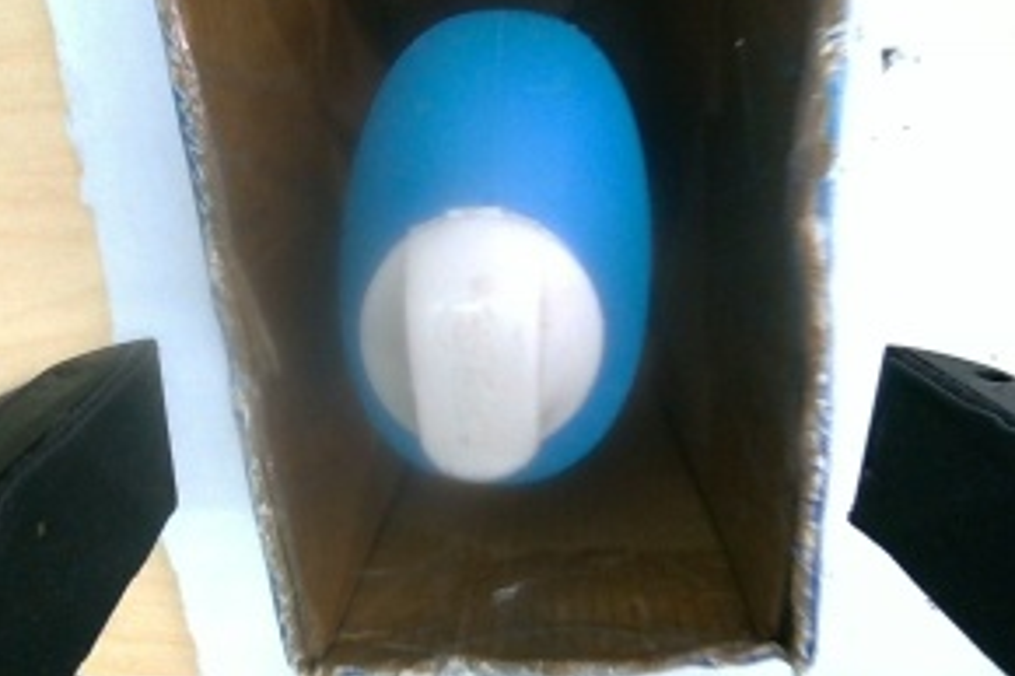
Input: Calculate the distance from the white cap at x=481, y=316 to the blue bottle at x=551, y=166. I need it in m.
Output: ~0.035 m
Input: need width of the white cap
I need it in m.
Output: ~0.031 m
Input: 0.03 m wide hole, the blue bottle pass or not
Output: no
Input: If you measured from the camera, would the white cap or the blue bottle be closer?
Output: the white cap
